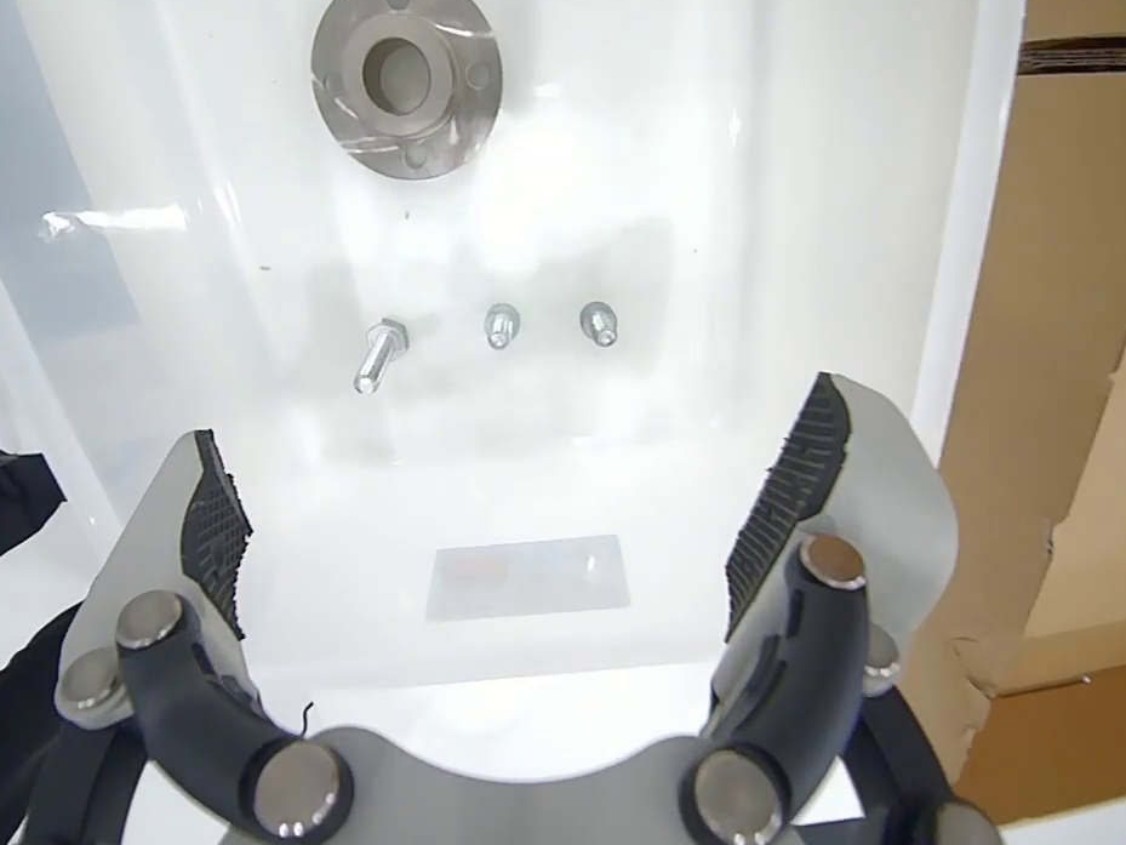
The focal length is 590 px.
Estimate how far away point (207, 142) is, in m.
0.184
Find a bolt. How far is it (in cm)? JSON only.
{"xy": [388, 340], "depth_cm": 20.9}
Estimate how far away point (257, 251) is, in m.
0.200
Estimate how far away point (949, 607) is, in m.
0.228
